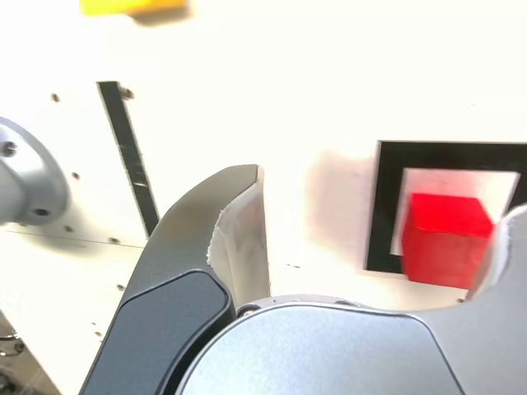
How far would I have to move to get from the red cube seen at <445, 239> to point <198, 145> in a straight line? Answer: ~6.5 in.
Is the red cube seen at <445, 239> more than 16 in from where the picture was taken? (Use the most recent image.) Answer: No.
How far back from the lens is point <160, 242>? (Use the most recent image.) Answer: ~3.3 in.
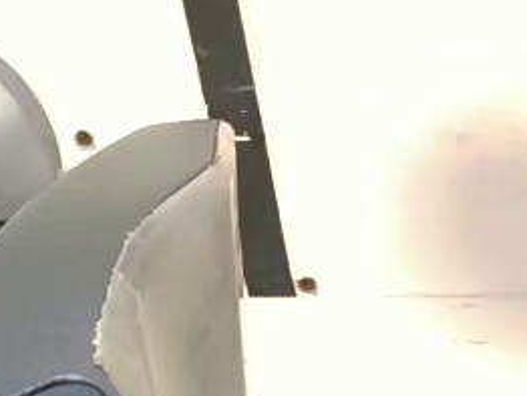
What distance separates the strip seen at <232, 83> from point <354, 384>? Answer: ~5.4 in.
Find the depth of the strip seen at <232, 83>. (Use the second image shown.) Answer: ~11.0 in.
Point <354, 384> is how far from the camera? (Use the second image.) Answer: ~12.9 in.
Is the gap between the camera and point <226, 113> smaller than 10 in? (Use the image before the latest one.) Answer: Yes.
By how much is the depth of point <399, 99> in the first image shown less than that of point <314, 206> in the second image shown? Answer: 4.4 in.
